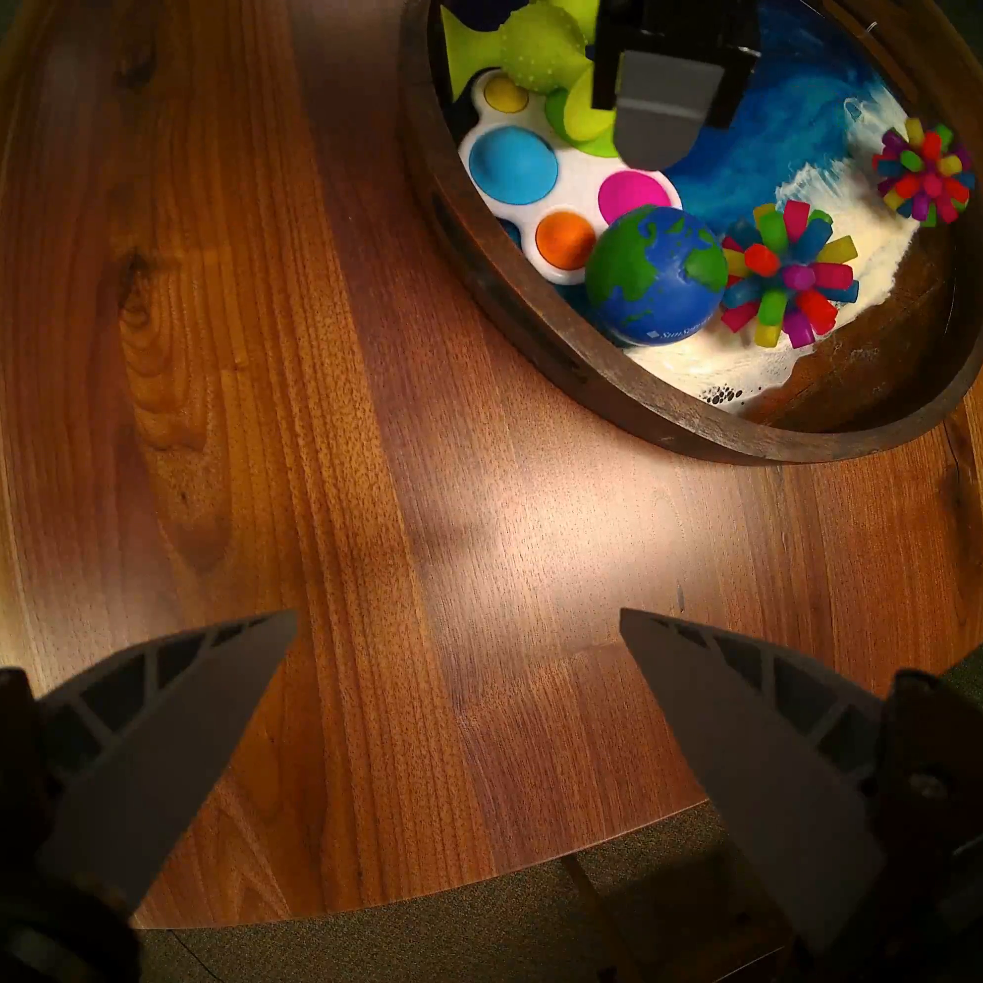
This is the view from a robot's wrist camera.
**Question:** The blue-green globe ball at (654, 267): how wide, in mm?
**Answer:** 61

**Question:** camera to the round tray at (892, 373) distance pls
(in mm)
**Answer:** 267

